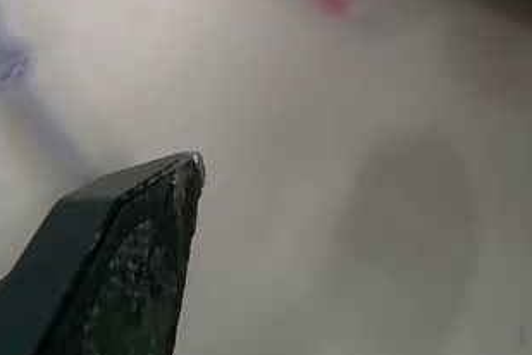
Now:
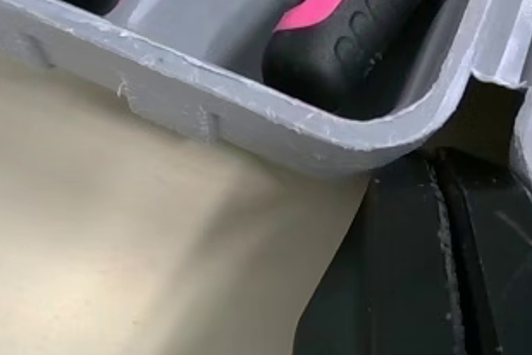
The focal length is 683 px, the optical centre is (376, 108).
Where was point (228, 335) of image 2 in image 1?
[403, 48]
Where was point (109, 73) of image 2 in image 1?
out of view
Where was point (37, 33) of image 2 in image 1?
out of view
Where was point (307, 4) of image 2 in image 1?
out of view
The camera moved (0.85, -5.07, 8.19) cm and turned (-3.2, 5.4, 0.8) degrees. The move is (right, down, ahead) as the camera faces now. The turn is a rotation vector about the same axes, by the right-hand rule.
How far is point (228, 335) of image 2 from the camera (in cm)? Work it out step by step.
In image 1: (403, 48)
Lens distortion: small
Corrected for the turn = (403, 48) rotated by (3.2, -5.4, -0.8) degrees = (337, 9)
Disparity in y = 9 - 335 = -326 px
Pixels from centre = 9 - 108 = -99 px
Depth = (focal length × move down - pixels from centre × move ahead) / disparity = (683 × (-5.07) - (-99) × 8.19) / (-326) = (-3462.81 - (-810.81)) / (-326) = -2652 / (-326) = 8.1 cm
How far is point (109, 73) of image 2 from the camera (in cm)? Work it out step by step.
In image 1: out of view, so can't triangulate
Estimated depth ≈ 8.4 cm
